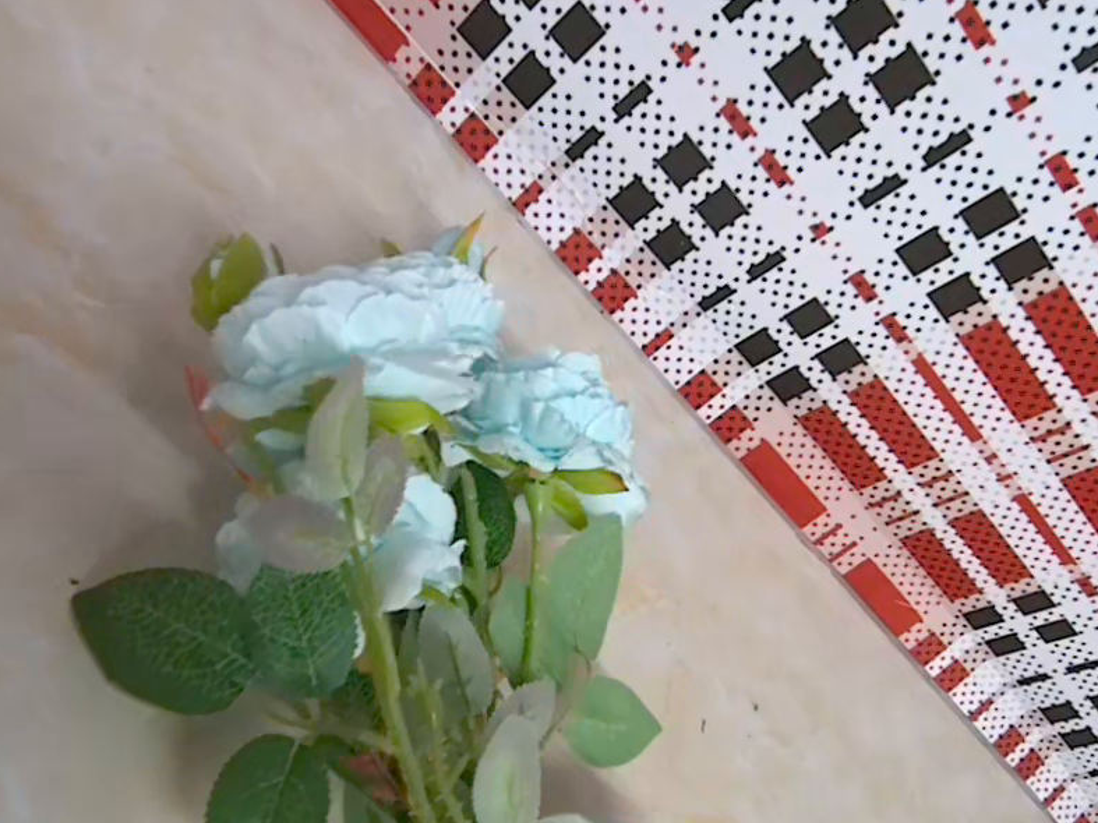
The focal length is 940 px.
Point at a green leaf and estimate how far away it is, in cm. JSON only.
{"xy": [159, 617], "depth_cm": 24.4}
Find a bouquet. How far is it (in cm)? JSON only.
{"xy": [401, 606], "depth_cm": 25.8}
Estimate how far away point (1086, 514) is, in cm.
56.3
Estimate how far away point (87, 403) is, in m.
0.277
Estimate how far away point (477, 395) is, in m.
0.290
